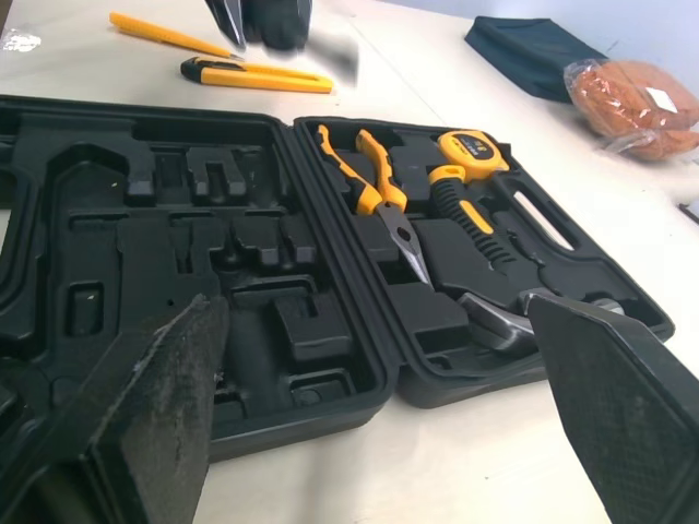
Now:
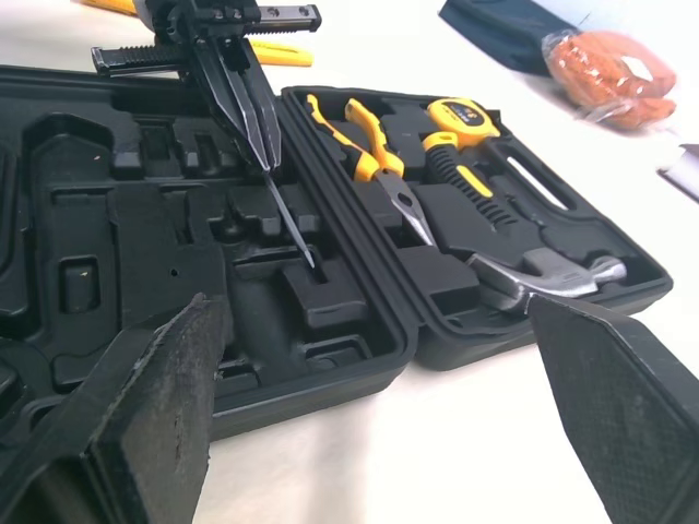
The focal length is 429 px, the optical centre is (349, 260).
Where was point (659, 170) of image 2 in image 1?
[679, 205]
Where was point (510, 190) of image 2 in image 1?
[513, 227]
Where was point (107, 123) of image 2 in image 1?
[125, 153]
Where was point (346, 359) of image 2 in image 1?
[330, 393]
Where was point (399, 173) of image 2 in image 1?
[401, 206]
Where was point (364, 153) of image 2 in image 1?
[368, 185]
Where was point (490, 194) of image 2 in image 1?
[491, 231]
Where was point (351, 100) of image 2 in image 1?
[361, 131]
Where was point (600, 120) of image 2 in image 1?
[621, 151]
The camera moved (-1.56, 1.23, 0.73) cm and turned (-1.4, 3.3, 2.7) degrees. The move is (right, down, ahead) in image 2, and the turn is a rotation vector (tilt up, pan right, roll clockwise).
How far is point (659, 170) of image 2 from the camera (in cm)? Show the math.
In image 1: (679, 205)
Lens distortion: too large to triangulate
Estimated depth ≈ 48.0 cm
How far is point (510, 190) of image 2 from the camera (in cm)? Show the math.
In image 1: (513, 227)
Lens distortion: small
Corrected for the turn = (513, 227) rotated by (1.4, -3.3, -2.7) degrees = (484, 210)
Shift in x = 484 - 510 = -26 px
Pixels from centre = 484 - 349 = 135 px
Depth = (focal length × move right - pixels from centre × move ahead) / shift = (429 × (-1.56) - 135 × 0.73) / (-26) = (-669.24 - 98.55) / (-26) = -767.79 / (-26) = 29.5 cm
